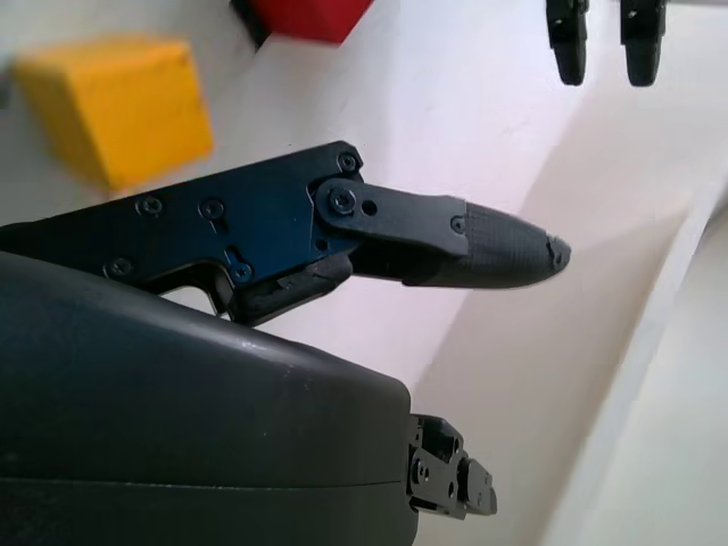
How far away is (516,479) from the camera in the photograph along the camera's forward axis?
75.4 centimetres

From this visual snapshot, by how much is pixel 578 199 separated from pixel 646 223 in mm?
134

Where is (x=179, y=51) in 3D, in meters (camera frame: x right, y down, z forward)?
(-0.075, -0.086, 0.172)

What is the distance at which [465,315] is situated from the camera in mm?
870

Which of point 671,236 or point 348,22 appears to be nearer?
point 348,22

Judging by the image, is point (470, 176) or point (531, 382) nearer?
point (470, 176)

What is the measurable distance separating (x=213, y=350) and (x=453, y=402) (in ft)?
2.661

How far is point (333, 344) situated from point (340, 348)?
2.0 centimetres

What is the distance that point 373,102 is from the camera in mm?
359

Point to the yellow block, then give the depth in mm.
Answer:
(115, 105), 161 mm

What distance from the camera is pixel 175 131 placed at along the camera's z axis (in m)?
0.183

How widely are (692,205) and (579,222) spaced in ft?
0.622

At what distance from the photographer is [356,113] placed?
1.141ft

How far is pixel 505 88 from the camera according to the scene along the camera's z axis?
550mm

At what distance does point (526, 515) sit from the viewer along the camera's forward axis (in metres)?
0.729

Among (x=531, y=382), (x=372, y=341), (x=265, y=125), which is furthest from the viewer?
(x=531, y=382)

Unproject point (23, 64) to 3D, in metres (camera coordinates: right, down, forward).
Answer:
(-0.130, -0.078, 0.164)

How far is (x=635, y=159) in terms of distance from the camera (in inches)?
36.32
